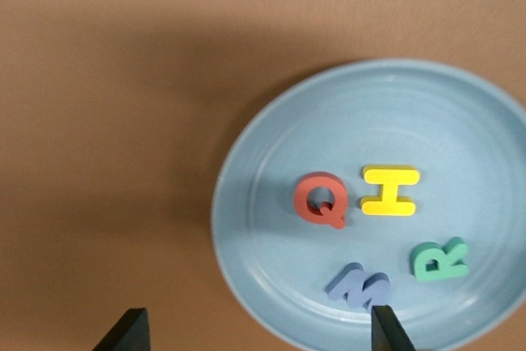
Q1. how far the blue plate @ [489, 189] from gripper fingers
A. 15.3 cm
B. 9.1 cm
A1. A

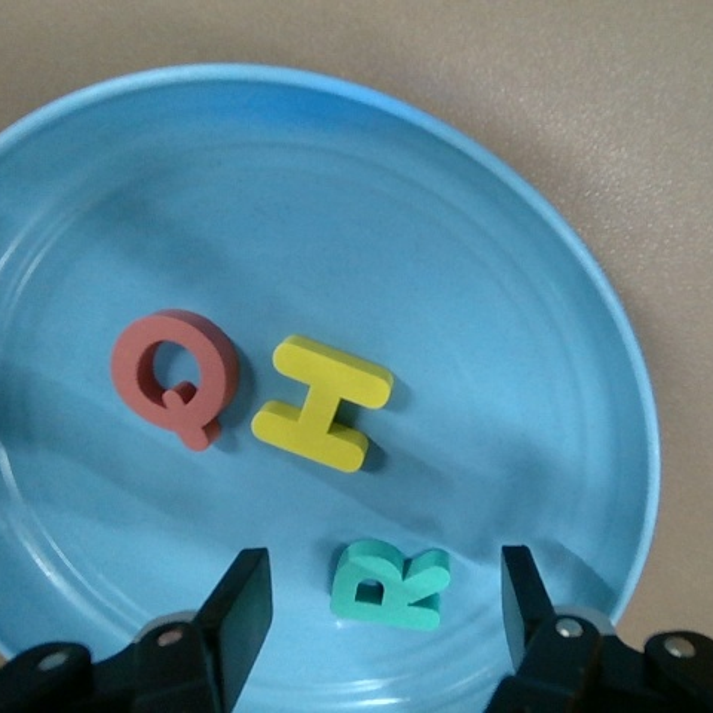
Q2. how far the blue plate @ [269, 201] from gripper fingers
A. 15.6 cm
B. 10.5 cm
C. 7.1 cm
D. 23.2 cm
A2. B

